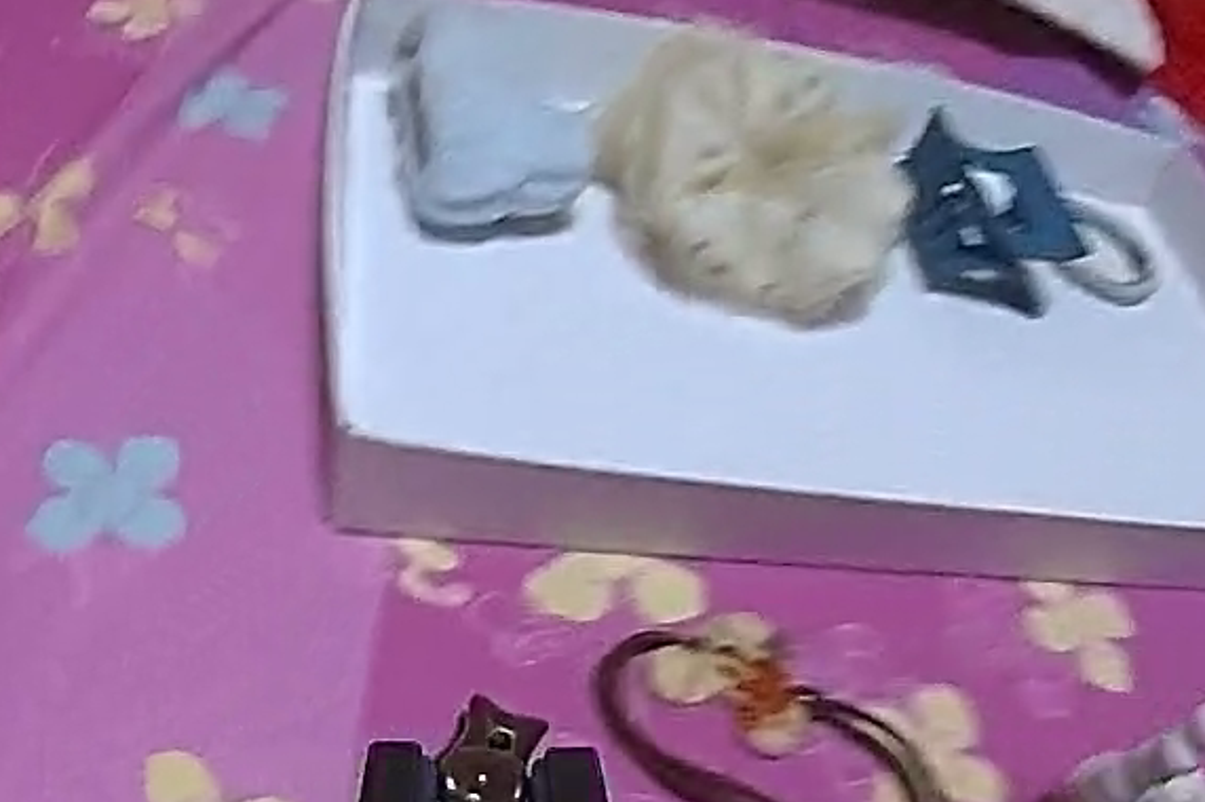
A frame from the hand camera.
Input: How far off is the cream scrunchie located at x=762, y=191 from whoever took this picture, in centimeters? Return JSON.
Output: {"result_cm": 37.1}
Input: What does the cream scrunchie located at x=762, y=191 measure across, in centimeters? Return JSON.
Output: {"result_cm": 9.7}
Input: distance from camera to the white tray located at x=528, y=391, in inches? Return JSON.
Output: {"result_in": 13.3}
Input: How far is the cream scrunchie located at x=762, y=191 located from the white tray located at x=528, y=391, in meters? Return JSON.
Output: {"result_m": 0.100}
